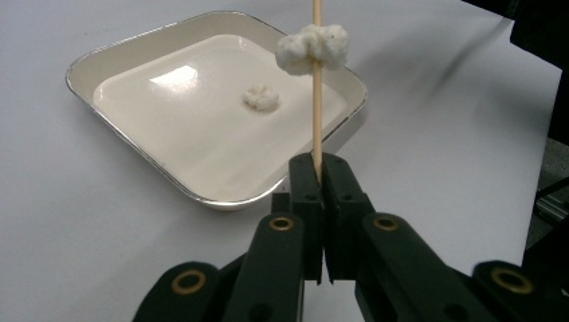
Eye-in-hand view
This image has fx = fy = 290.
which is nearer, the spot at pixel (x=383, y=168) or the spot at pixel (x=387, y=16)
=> The spot at pixel (x=383, y=168).
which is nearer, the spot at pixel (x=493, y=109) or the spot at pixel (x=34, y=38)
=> The spot at pixel (x=34, y=38).
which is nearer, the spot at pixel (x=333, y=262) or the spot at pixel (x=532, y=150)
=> The spot at pixel (x=333, y=262).
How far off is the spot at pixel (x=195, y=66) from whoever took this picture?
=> 21.9 cm.
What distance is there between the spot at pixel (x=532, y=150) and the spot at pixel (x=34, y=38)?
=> 38.4 cm.
